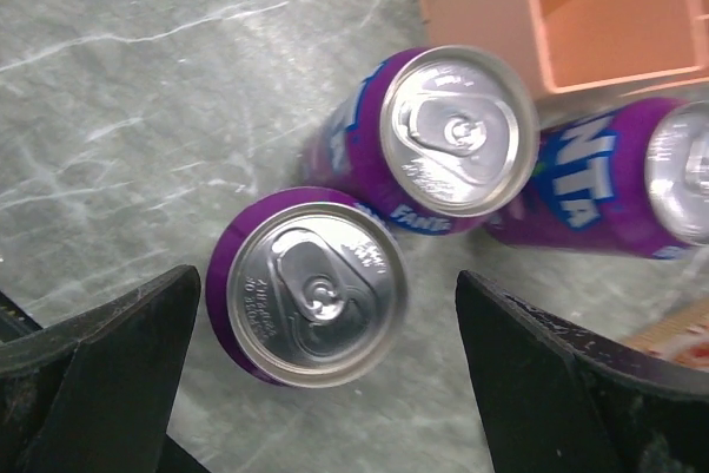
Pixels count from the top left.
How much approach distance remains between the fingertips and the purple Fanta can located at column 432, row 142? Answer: About 0.030 m
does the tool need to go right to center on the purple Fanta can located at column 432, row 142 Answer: Yep
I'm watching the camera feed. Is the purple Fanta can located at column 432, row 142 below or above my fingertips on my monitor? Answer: Above
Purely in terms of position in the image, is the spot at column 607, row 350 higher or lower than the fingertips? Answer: Lower
